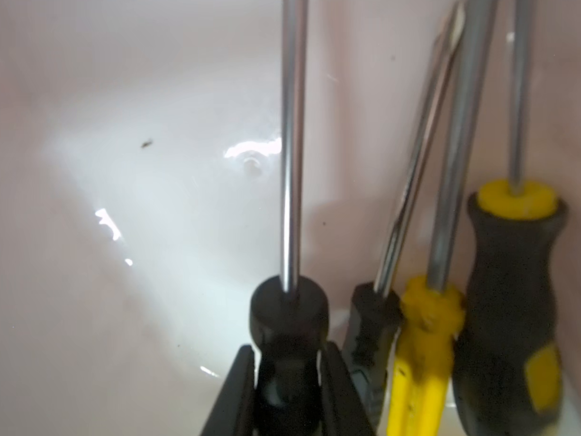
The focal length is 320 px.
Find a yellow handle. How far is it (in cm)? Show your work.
Location: (432, 311)
Edge pixels: (393, 365), (451, 371)
Apparent size = sqrt((451 - 393)^2 + (371 - 365)^2) = 58 px
Physical size ≈ 1.8 cm
Distance from the camera = focal length * physical size / apparent size = 320 * 1.8 / 58 = 9.9 cm
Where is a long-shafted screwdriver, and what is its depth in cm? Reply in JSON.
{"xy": [366, 337], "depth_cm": 10.7}
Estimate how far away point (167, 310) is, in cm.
12.9
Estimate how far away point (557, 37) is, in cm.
6.8
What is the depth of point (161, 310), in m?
0.128
